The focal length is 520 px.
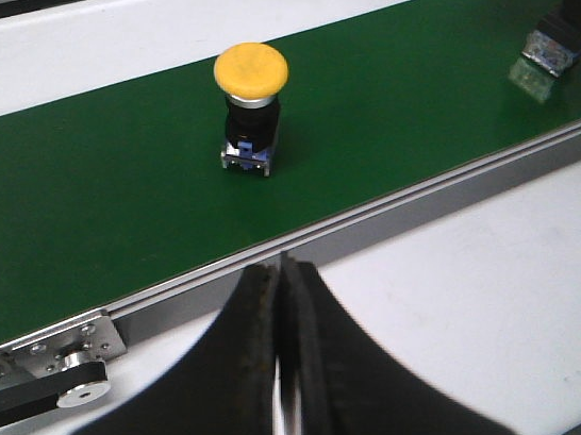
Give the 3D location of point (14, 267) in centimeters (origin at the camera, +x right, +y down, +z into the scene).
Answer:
(-14.6, 2.6, 27.8)

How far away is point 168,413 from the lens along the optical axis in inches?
2.54

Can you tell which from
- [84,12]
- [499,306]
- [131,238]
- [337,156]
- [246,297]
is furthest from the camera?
[84,12]

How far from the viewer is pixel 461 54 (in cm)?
37.7

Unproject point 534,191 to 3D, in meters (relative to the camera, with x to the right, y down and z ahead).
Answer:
(0.187, -0.020, 0.407)

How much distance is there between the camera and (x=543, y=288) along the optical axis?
14.48 inches

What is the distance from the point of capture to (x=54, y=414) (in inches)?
12.17

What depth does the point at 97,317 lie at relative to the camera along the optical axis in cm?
27.1

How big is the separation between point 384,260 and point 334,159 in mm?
89

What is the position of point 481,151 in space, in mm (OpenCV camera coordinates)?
(121, -42, 335)

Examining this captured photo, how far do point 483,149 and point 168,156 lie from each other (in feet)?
0.65

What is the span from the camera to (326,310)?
0.319ft

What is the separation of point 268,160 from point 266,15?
247 millimetres

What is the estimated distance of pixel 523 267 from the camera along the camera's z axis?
1.229ft

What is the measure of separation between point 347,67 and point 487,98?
98mm

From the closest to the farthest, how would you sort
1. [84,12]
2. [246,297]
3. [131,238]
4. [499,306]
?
[246,297] → [131,238] → [499,306] → [84,12]

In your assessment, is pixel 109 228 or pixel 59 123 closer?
pixel 109 228

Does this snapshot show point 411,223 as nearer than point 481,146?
No

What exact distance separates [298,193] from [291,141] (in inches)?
1.52

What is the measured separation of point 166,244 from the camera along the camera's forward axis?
29.0 centimetres

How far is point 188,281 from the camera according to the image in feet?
0.96

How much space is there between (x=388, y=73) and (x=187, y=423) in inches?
13.24
